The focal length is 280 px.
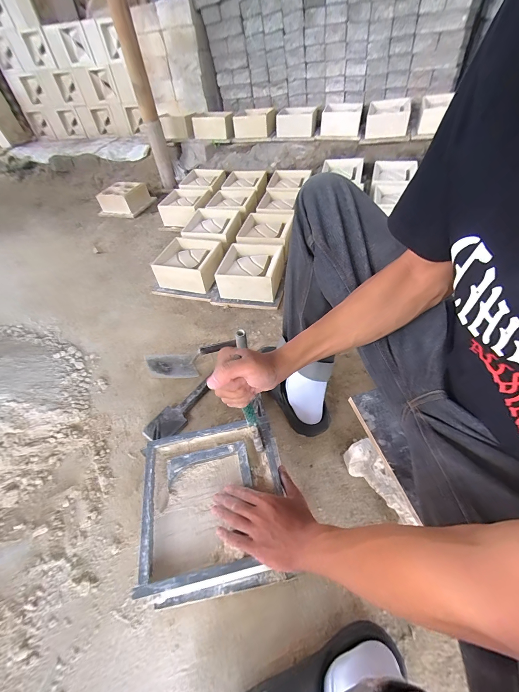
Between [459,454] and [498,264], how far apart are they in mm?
190

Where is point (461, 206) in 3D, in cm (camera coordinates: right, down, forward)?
(17.7, -12.2, 24.3)

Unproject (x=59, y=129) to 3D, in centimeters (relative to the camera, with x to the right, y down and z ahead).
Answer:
(-146.9, -159.2, 204.0)

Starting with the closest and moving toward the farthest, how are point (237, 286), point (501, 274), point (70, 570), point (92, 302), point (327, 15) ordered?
point (501, 274) < point (70, 570) < point (237, 286) < point (92, 302) < point (327, 15)

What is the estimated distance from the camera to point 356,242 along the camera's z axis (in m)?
0.454

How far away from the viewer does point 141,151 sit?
186.4cm

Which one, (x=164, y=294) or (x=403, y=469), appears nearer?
(x=403, y=469)

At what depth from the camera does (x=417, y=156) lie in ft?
4.806

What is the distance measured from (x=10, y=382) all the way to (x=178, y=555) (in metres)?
0.655

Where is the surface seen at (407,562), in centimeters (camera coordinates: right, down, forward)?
(10.6, 15.5, 19.8)

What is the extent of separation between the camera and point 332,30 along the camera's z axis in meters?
1.541

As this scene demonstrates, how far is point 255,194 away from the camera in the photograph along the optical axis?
1.402 metres

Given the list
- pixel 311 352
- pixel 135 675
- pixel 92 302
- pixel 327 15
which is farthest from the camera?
pixel 327 15

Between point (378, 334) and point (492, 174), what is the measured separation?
0.689 ft

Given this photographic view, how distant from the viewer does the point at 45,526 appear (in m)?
0.578

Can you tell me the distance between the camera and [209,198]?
4.696ft

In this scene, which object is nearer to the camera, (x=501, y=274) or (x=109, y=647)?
(x=501, y=274)

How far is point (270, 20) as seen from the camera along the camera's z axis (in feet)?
5.337

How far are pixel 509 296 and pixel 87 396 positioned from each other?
0.922m

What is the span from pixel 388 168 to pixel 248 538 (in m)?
1.768

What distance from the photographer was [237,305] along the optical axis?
1.007m

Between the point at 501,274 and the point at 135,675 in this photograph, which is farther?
the point at 135,675

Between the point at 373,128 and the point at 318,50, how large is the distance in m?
0.577
